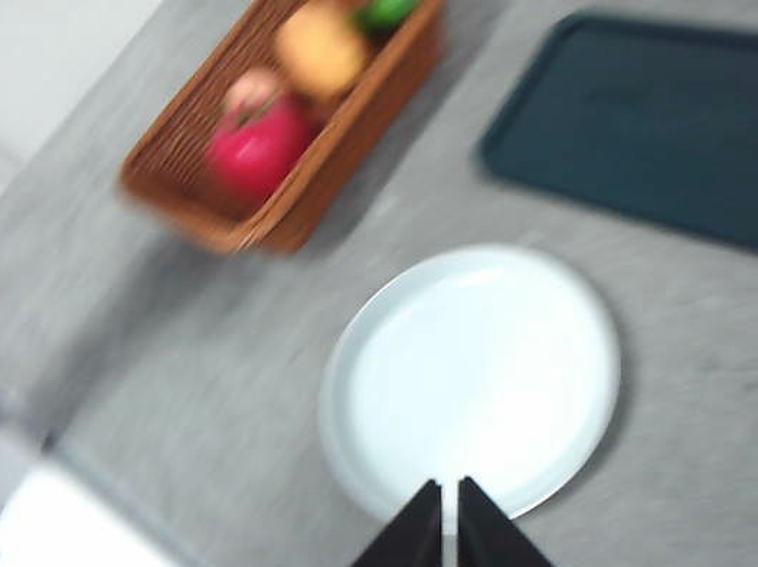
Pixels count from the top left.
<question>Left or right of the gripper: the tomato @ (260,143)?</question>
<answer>left</answer>
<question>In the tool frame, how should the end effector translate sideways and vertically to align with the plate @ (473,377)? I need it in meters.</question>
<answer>right by 0.02 meters / down by 0.10 meters</answer>
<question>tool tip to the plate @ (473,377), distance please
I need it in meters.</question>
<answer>0.28 meters</answer>
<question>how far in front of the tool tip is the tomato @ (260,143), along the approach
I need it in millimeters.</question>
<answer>416 millimeters</answer>
